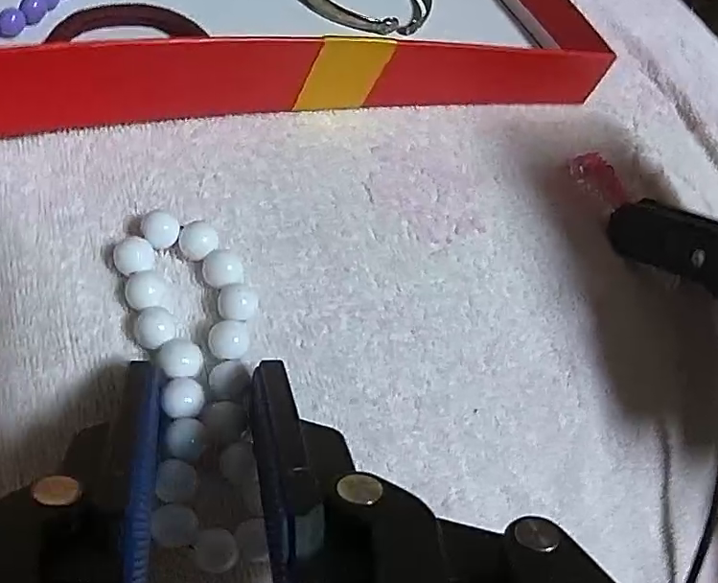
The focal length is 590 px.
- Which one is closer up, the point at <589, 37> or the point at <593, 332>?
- the point at <593, 332>
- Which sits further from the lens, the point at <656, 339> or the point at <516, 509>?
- the point at <656, 339>
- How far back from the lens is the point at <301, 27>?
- about 194 mm
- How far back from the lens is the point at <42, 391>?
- about 111 mm
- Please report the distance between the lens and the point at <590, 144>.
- about 234 mm
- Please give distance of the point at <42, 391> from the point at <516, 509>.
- about 117 mm
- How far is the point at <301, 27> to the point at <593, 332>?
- about 143 mm
